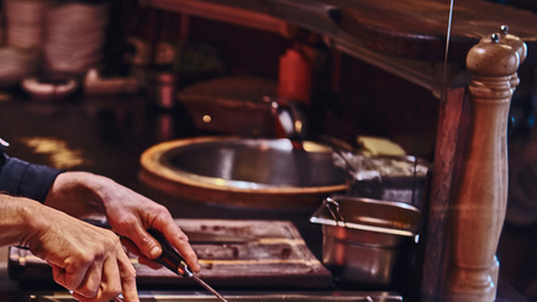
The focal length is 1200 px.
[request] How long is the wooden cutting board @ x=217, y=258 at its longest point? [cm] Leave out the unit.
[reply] 43.6
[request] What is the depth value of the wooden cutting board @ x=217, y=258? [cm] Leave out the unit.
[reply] 173.1
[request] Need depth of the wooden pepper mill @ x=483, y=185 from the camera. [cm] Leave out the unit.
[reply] 153.2
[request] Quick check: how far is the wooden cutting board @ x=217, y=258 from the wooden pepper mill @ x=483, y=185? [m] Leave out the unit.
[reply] 0.395
